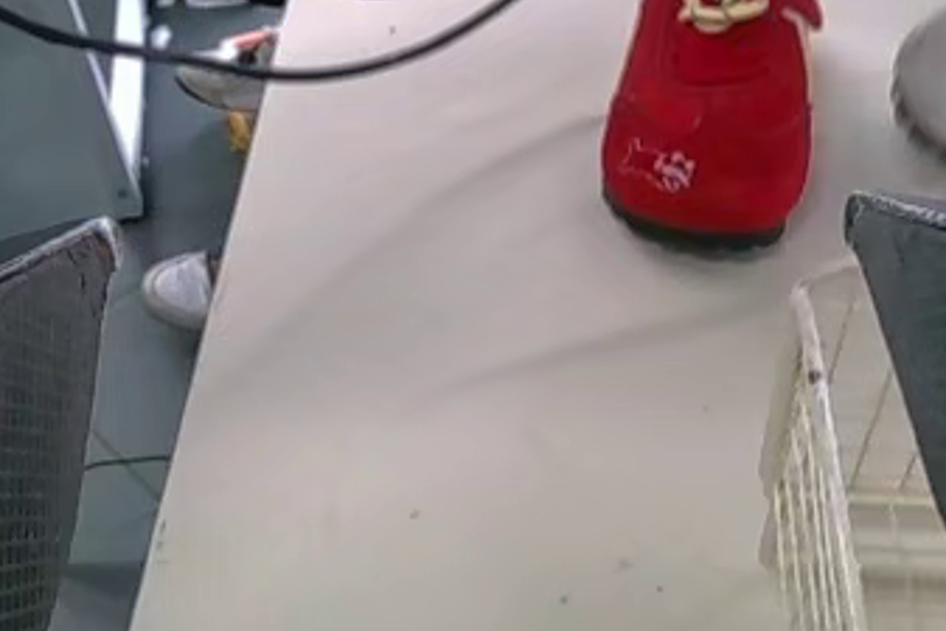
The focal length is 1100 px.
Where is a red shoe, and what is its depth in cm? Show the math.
Pixel: (705, 136)
Edges: (628, 62), (810, 92)
Apparent span = √((810 - 628)² + (92 - 62)²) = 184 px
Physical span ≈ 6.6 cm
Distance = focal length × physical span / apparent span = 1100 × 6.6 / 184 = 39.5 cm
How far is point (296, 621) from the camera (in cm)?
30.0
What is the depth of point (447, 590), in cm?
30.3
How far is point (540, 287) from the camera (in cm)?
38.5
